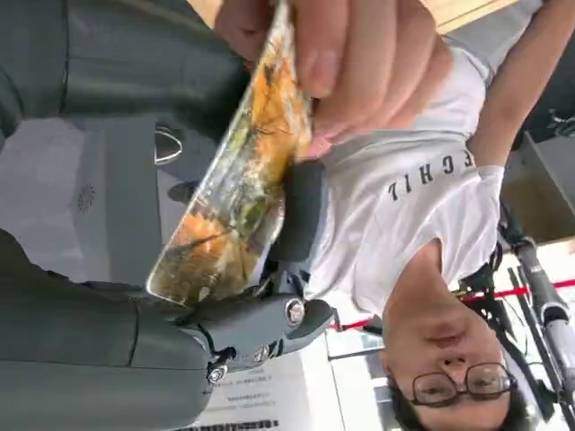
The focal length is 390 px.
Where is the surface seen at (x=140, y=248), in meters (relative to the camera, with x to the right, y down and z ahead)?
(-0.443, 0.099, 1.132)

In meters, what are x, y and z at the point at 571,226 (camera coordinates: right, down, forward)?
(1.481, 0.060, 2.167)

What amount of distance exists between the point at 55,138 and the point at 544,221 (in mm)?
2579

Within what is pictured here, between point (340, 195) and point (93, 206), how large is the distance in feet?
2.664

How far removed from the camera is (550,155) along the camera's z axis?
7.688ft

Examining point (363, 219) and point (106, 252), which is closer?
point (363, 219)

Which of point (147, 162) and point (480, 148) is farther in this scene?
point (147, 162)

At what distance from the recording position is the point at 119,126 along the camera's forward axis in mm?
1214

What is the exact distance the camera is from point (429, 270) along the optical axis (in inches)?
27.30

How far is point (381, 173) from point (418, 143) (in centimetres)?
9.0

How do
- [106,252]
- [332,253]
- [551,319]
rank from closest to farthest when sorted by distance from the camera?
[332,253]
[106,252]
[551,319]

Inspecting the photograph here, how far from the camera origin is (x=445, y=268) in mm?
740

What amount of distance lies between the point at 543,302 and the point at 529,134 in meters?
1.301

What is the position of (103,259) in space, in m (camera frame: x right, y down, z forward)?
(-0.521, 0.124, 1.055)

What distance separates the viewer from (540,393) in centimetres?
143.7

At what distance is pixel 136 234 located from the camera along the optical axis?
1136 mm

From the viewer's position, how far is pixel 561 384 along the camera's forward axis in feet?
4.763

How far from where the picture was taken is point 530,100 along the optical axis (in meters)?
0.785

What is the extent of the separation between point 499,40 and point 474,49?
53mm

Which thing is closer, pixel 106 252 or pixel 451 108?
pixel 451 108

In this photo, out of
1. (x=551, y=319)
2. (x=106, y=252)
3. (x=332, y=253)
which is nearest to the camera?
(x=332, y=253)

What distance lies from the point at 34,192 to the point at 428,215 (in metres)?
2.114

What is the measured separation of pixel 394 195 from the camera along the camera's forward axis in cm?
69.7
